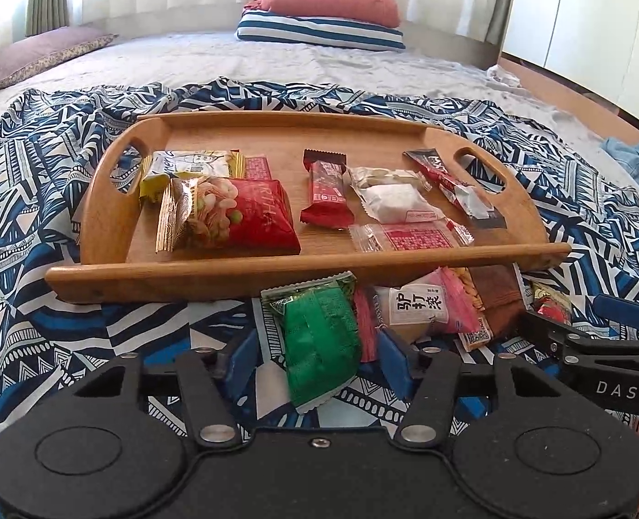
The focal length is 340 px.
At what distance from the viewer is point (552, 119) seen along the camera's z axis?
69.5 centimetres

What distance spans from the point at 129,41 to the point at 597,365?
166.4cm

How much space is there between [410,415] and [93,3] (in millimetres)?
1882

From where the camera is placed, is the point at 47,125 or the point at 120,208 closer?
the point at 120,208

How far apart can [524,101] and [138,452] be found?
1140mm

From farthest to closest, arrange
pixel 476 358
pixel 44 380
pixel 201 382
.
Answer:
pixel 476 358 > pixel 44 380 > pixel 201 382

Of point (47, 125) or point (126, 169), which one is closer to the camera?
point (126, 169)

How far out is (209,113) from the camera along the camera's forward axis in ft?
1.09

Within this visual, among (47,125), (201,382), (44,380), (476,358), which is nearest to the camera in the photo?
(201,382)

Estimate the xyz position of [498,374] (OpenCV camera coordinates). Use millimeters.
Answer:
(49, 31, 80)

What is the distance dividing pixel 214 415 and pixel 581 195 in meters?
0.52

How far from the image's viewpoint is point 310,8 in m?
1.01

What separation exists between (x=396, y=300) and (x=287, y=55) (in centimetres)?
84.5

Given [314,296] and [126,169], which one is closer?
[314,296]

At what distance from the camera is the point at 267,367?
0.507ft

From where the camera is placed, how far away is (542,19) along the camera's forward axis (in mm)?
897

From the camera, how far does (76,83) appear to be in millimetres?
558

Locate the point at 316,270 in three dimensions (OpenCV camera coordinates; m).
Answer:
(-0.002, 0.006, 0.177)

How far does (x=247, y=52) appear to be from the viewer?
0.81 metres

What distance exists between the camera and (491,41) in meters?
1.34

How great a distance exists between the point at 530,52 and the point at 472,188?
1.36 meters

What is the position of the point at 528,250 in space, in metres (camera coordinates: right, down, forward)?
(0.152, -0.006, 0.216)

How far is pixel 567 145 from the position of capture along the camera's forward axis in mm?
559
